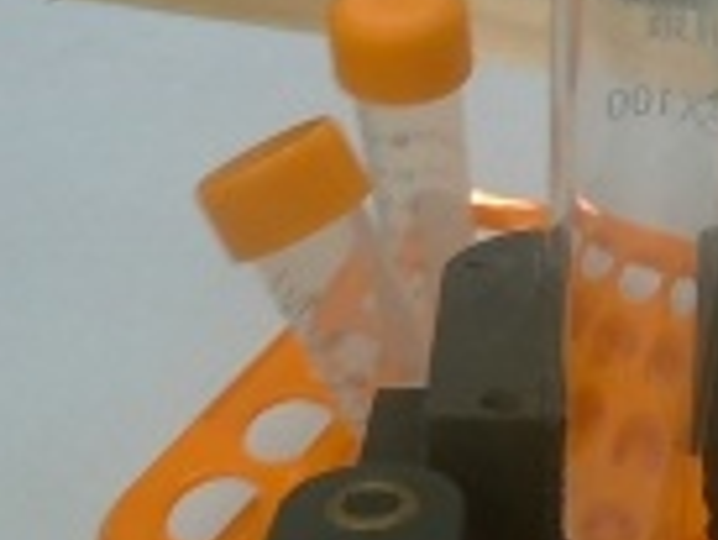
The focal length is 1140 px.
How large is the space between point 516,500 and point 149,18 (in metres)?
0.477

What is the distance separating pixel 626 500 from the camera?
3.70 inches

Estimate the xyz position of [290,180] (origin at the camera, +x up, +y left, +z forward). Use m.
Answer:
(0.011, 0.008, 0.149)

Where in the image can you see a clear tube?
[657,186]

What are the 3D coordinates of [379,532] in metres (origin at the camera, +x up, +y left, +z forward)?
(-0.016, -0.001, 0.070)

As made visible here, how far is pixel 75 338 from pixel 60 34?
22.4 centimetres

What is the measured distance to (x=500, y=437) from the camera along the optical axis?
7.6 cm

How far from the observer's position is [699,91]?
0.065m

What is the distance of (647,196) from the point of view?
2.80 inches

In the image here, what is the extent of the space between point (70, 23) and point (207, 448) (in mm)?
358

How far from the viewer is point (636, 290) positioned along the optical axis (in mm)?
78

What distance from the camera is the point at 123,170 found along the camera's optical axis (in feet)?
1.386

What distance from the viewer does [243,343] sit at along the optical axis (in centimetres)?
33.0

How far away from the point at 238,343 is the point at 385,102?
0.171 meters

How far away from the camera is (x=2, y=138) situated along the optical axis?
1.509ft
